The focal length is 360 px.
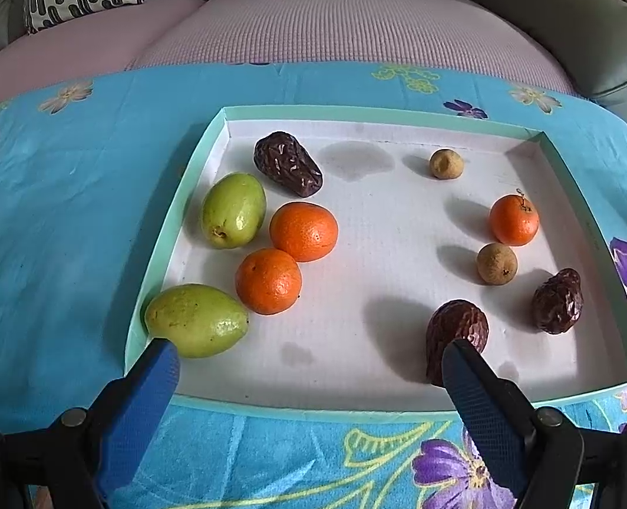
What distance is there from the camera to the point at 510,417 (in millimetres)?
70

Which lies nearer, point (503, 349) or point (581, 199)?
point (503, 349)

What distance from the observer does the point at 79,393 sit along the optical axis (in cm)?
16.7

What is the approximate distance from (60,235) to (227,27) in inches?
16.66

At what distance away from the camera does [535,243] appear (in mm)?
232

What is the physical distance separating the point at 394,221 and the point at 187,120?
0.22 meters

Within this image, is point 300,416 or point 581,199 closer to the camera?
point 300,416

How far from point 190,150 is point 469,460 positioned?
30.8cm

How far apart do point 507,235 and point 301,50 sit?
0.38 metres

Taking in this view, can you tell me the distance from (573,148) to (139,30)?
770 millimetres

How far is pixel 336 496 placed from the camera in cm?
14.4

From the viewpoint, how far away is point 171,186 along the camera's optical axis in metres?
0.27

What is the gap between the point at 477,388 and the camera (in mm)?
86

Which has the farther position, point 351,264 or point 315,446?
point 351,264

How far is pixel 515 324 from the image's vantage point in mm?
195

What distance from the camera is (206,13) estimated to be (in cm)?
55.1

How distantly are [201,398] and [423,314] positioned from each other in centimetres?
13.2

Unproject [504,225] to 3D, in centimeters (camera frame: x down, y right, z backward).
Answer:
(-1.9, 12.7, -21.5)

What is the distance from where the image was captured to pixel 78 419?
0.216ft

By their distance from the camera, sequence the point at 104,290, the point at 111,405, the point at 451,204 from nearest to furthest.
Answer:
1. the point at 111,405
2. the point at 104,290
3. the point at 451,204

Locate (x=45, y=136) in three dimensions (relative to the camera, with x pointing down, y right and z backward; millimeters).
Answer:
(-135, -313, -319)

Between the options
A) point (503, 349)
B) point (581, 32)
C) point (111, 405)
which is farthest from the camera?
point (581, 32)

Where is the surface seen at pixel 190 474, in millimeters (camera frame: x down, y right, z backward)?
(109, -60, -147)
